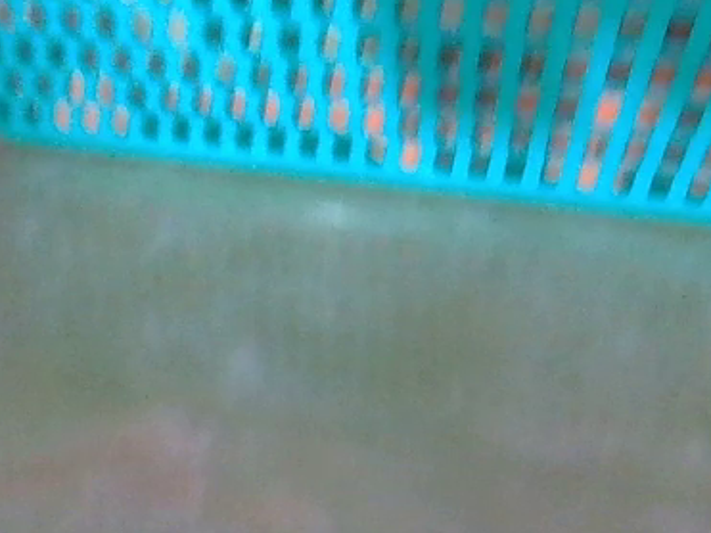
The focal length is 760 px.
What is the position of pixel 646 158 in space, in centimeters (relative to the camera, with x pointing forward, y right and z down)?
(20.9, 8.1, -3.0)

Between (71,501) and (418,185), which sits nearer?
(71,501)

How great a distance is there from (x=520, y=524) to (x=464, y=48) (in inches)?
4.53

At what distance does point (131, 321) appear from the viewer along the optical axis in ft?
0.697

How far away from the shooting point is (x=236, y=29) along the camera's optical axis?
19.9 cm

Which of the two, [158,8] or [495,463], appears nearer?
[495,463]

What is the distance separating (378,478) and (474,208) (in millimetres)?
102

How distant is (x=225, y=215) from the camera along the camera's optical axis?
0.243 metres

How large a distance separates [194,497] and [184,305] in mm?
61

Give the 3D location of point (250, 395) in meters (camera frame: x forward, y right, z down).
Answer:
(0.193, -0.027, 0.033)

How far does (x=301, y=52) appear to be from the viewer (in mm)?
202

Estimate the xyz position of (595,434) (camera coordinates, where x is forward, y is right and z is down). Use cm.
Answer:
(18.2, 5.9, 4.1)

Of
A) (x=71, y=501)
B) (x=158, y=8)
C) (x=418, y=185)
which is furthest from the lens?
(x=418, y=185)

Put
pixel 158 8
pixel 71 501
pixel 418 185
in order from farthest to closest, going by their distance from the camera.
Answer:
pixel 418 185 > pixel 158 8 > pixel 71 501

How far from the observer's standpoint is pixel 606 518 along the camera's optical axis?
0.166m

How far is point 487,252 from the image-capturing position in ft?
0.749

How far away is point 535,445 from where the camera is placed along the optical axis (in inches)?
7.09

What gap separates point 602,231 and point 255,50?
4.62 inches

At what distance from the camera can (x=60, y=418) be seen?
0.621 ft

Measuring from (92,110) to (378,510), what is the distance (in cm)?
15.6

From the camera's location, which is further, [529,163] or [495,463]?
[529,163]

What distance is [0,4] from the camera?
0.701 feet

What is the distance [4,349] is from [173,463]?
2.50 inches
